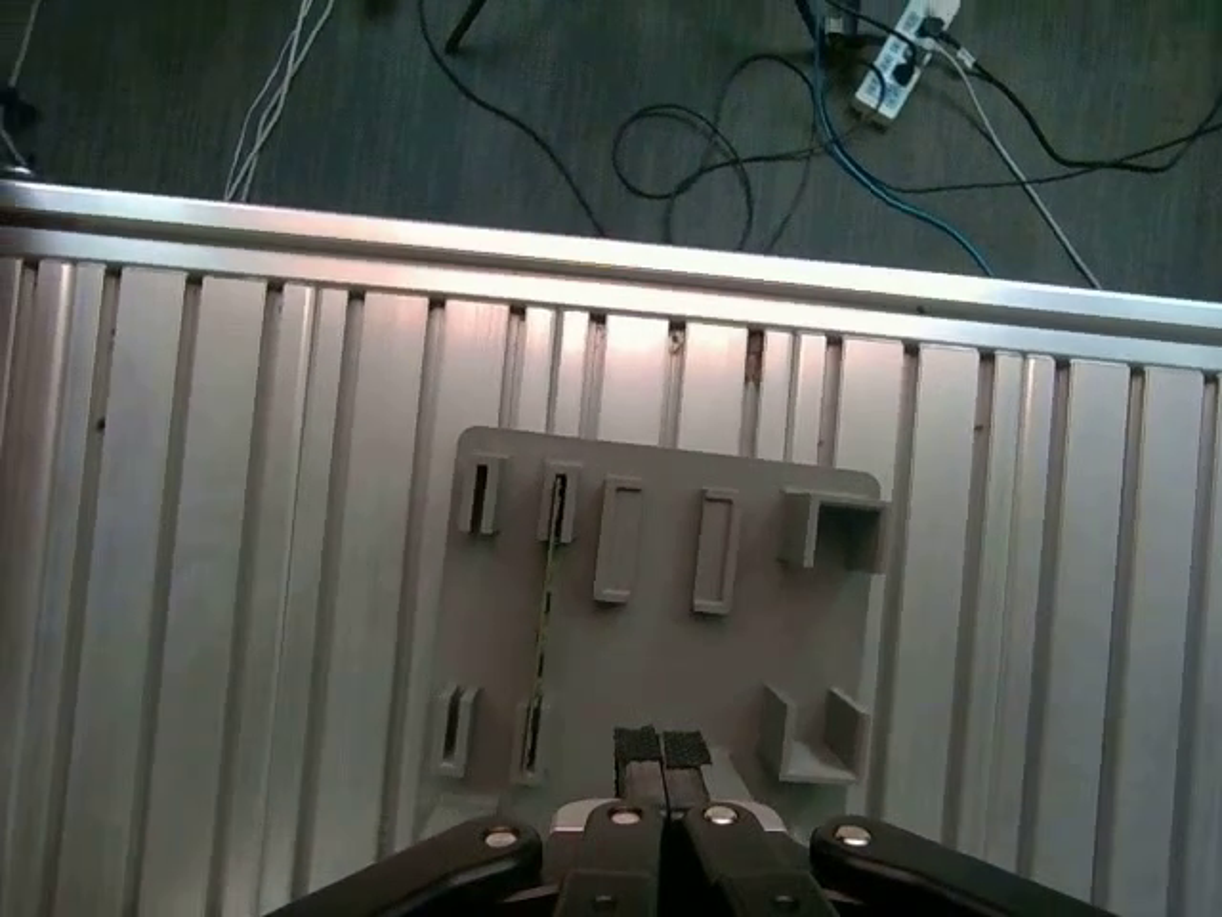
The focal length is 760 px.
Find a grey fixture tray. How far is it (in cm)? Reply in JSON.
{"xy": [711, 574], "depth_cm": 35.7}
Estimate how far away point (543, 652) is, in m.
0.357
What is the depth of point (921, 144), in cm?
124.4
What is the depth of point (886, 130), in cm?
124.2
